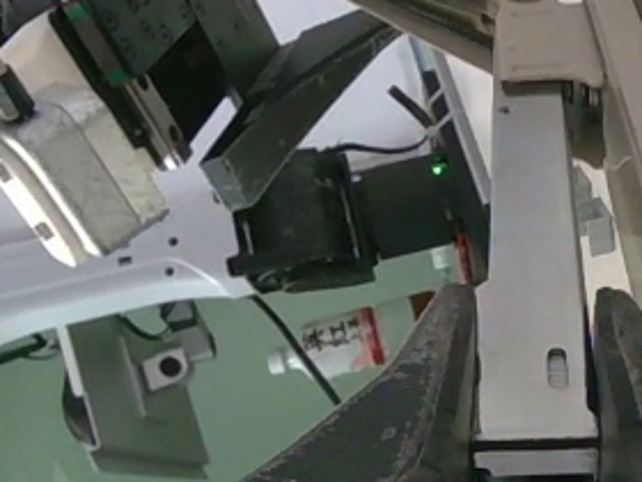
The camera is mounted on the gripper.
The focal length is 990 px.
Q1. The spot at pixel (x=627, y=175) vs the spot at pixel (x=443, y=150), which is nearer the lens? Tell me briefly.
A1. The spot at pixel (x=627, y=175), by the look of it.

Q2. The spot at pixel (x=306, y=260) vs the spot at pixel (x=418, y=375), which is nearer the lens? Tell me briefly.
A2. That would be the spot at pixel (x=418, y=375).

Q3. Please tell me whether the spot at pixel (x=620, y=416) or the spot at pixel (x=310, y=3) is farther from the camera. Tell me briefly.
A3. The spot at pixel (x=310, y=3) is farther.

